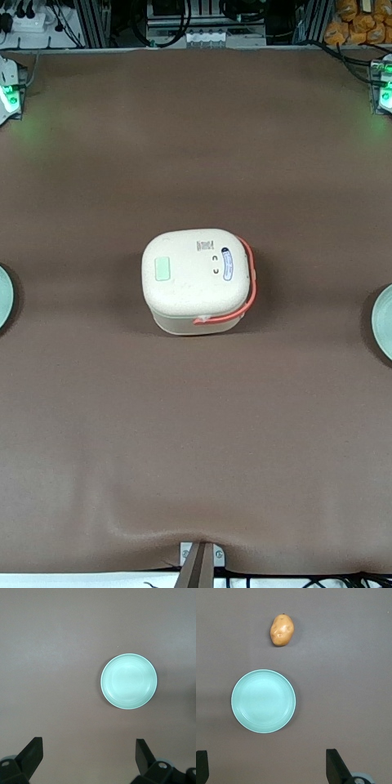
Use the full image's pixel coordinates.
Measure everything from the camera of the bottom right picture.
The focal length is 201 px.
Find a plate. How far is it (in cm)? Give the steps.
Pixel: (263, 701)
Edge pixels: (231, 701), (295, 701)
Span in pixels = 295 − 231 = 64 px
Physical span ≈ 19.8 cm
Depth = focal length × physical span ÷ span in pixels = 201 × 19.8 ÷ 64 = 62.2 cm
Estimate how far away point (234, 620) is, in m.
0.622
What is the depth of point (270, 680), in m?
0.624
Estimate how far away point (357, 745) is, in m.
0.648
